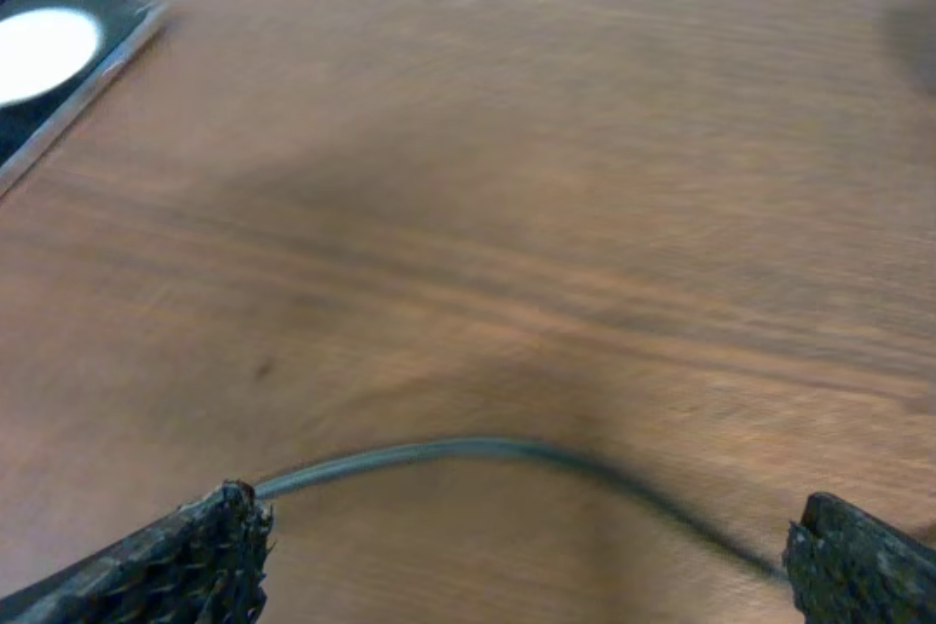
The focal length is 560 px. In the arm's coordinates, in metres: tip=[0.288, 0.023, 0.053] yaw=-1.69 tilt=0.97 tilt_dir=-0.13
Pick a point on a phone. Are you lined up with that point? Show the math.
Phone: at (28, 120)
Where the gripper would land if lowered straight down: (527, 566)
Offset right in the picture ≈ -0.203 m
Offset up in the picture ≈ 0.159 m
Picture right, in the arm's axes = (cos(yaw), sin(yaw)) = (cos(-1.69), sin(-1.69)) = (-0.119, -0.993)
Picture up, in the arm's axes = (-sin(yaw), cos(yaw)) = (0.993, -0.119)
Move = offset right · picture right + offset up · picture up = -0.203 · (-0.119, -0.993) + 0.159 · (0.993, -0.119) = (0.182, 0.183) m
Goal = tip + move = (0.288, 0.023) + (0.182, 0.183) = (0.470, 0.206) m
Length of the move = √(0.182² + 0.183²) = 0.258 m
Lined up (within 0.02 m)? 0.258 ≥ 0.02, so no
